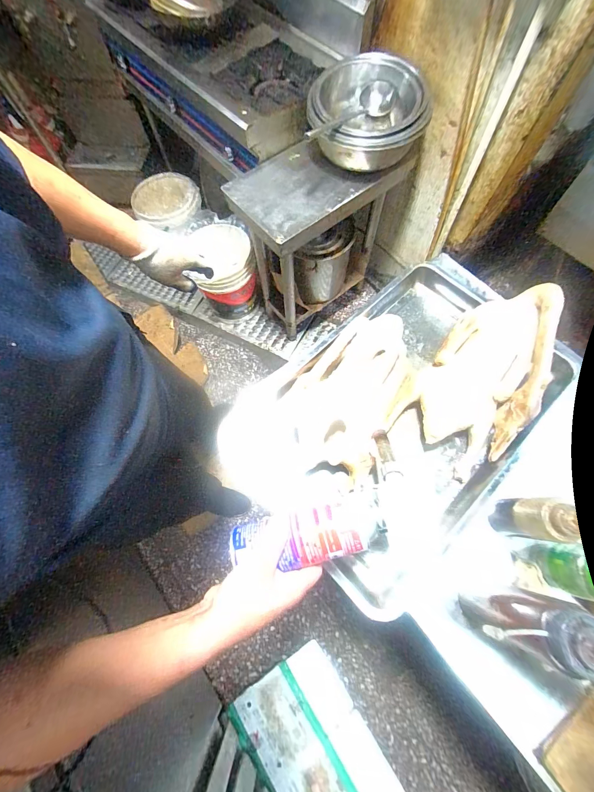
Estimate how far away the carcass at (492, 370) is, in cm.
59.5
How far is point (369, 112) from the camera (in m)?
0.92
